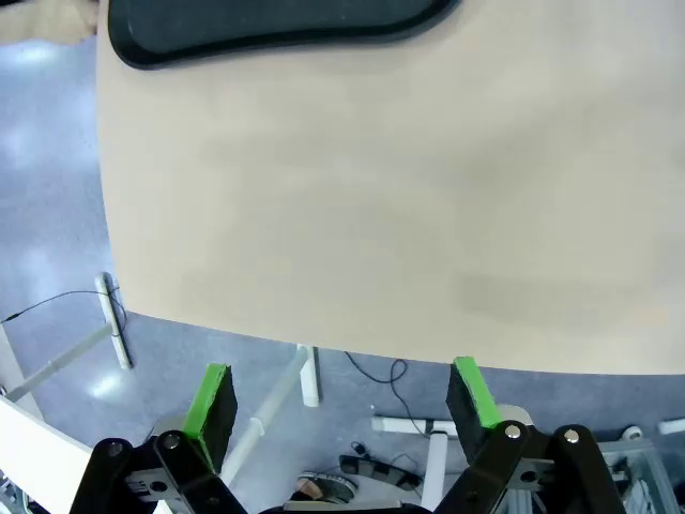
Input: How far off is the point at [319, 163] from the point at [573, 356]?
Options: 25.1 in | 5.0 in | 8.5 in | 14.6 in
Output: 8.5 in
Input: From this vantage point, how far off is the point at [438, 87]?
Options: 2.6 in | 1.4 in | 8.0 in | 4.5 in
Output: 8.0 in
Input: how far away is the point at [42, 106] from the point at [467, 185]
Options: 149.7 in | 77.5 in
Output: 77.5 in
